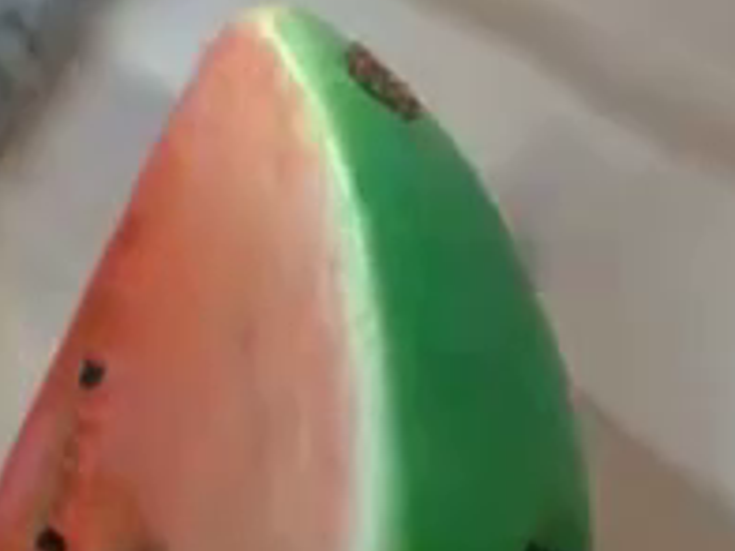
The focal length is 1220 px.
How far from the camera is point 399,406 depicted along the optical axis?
9.0 cm

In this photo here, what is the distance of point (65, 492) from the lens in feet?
0.36

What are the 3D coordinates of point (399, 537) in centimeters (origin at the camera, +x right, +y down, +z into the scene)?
(0.2, 1.9, 8.6)

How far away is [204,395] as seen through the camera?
10.1cm

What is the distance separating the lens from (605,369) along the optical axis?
0.16 meters

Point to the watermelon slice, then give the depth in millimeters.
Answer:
(298, 466), 91 millimeters

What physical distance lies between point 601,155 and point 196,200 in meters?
0.07

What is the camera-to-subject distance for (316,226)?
0.321ft

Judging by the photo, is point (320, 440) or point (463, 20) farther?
point (463, 20)

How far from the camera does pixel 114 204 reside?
20.0 cm

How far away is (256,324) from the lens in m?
0.10

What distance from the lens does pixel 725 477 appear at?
15.4cm

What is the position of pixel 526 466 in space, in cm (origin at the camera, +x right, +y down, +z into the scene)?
(1.3, 1.6, 10.1)

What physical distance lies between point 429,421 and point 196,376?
0.02 meters

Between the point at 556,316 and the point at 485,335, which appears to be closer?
the point at 485,335

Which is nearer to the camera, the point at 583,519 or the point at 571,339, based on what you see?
the point at 583,519

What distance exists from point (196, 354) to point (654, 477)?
76mm

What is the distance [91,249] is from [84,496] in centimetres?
9.6
